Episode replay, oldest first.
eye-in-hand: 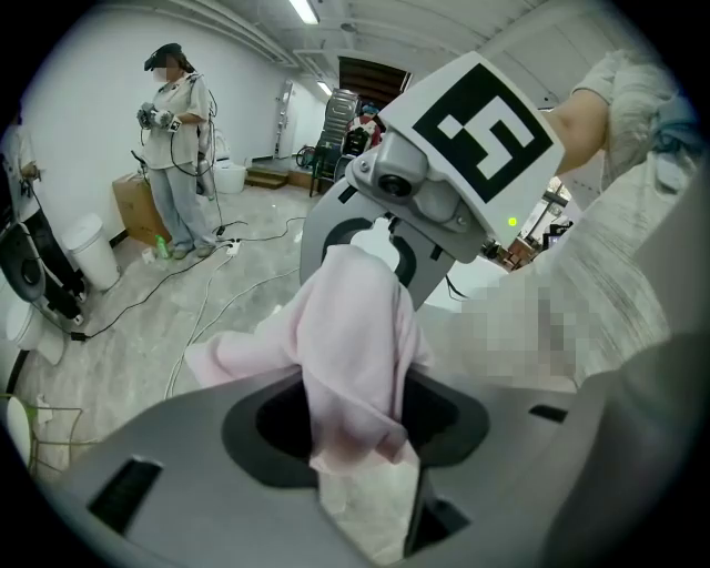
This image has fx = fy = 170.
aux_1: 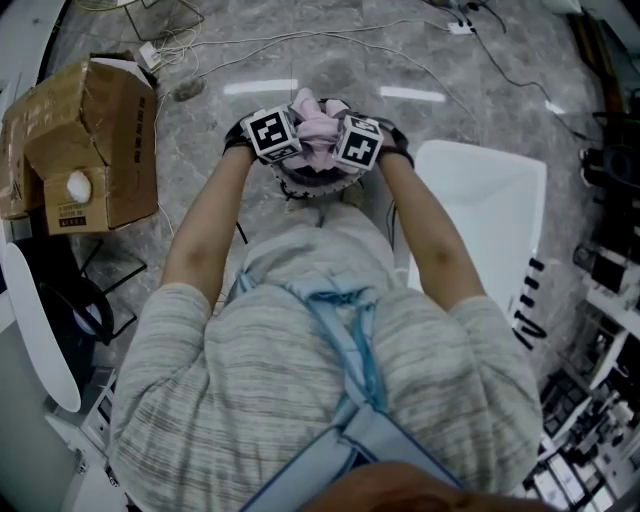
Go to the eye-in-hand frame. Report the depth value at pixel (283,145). 11.6 feet.
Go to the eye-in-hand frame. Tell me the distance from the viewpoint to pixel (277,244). 5.0 feet.
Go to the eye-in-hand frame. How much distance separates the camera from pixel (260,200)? 7.1 feet.
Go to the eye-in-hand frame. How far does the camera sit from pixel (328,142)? 8.3 feet.
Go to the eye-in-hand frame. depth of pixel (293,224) 6.2 feet.
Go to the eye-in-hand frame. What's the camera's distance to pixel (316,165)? 8.4 feet.
